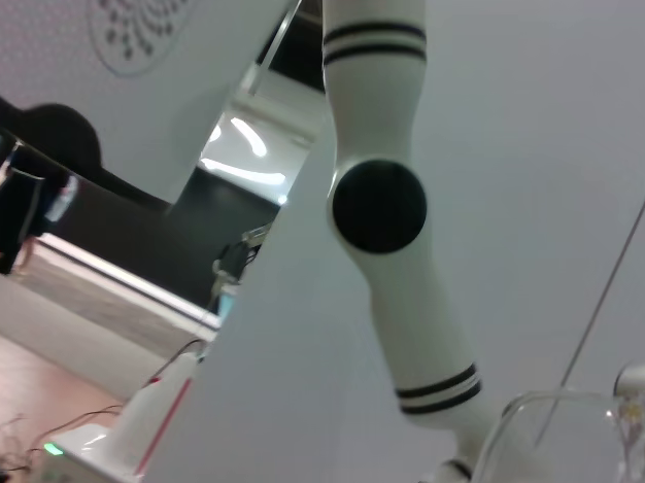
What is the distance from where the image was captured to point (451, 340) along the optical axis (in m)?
0.401

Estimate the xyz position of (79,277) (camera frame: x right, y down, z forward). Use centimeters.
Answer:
(-168.2, 25.1, 437.0)

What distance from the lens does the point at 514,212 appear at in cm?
70.0

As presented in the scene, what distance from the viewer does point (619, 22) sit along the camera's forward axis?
2.331ft

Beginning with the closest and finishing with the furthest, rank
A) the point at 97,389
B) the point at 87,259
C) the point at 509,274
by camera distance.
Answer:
the point at 509,274
the point at 97,389
the point at 87,259

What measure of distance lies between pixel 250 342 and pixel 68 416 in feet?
7.367

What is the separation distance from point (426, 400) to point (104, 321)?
12.275 feet

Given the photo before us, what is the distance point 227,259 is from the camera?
8.984ft

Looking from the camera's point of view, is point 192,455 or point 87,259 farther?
point 87,259

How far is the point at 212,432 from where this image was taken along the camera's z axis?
0.717 m

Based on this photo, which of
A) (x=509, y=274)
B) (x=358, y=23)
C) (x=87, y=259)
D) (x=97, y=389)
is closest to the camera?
(x=358, y=23)

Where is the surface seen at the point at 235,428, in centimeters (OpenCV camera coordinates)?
(-9.9, 21.4, 71.4)

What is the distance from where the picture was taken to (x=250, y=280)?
74.0 centimetres

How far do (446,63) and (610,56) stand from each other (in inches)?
7.11

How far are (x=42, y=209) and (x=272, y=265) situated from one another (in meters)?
4.042

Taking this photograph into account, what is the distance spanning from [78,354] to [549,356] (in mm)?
3041

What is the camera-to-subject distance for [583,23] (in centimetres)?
71.6

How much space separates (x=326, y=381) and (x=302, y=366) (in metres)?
0.032

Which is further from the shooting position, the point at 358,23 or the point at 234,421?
the point at 234,421

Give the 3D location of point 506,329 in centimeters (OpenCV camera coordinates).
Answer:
(20.3, 9.7, 68.8)

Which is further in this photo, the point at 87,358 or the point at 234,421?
the point at 87,358

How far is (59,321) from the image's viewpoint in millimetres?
3591

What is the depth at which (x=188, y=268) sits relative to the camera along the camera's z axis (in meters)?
4.284
